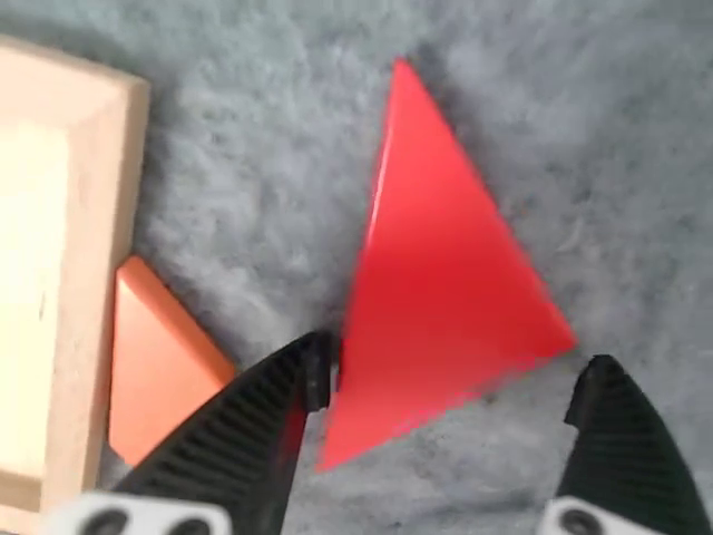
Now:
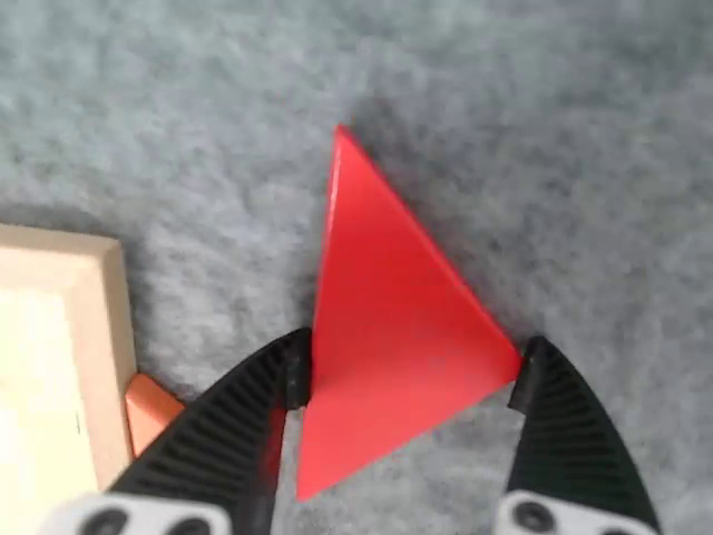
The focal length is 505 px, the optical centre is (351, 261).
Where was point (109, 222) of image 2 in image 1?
[141, 57]
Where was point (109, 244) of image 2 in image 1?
[139, 80]
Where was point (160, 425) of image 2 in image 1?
[151, 316]
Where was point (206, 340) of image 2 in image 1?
[221, 229]
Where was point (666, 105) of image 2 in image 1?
out of view
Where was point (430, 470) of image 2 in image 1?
[431, 421]
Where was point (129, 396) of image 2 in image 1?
[120, 276]
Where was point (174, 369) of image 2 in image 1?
[175, 258]
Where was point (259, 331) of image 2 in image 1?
[284, 226]
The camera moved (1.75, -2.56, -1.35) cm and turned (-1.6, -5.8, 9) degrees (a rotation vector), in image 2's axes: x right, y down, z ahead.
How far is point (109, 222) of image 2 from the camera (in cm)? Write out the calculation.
Same point in image 1: (141, 57)
Lens distortion: small
Without the rotation = (141, 57) rotated by (1.6, 5.8, -9) degrees = (168, 79)
Disparity in y = 79 − 222 = -143 px
Pixels from centre = 79 − 261 = -182 px
Depth = (focal length × move down − pixels from centre × move ahead) / disparity = (505 × (-2.56) − (-182) × (-1.35)) / (-143) = (-1292.8 − 245.7) / (-143) = -1538.5 / (-143) = 10.8 cm
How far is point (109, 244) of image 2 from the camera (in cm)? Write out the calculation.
Same point in image 1: (139, 80)
Lens distortion: small
Without the rotation = (139, 80) rotated by (1.6, 5.8, -9) degrees = (169, 102)
Disparity in y = 102 − 244 = -142 px
Pixels from centre = 102 − 261 = -159 px
Depth = (focal length × move down − pixels from centre × move ahead) / disparity = (505 × (-2.56) − (-159) × (-1.35)) / (-142) = (-1292.8 − 214.65) / (-142) = -1507.45 / (-142) = 10.6 cm
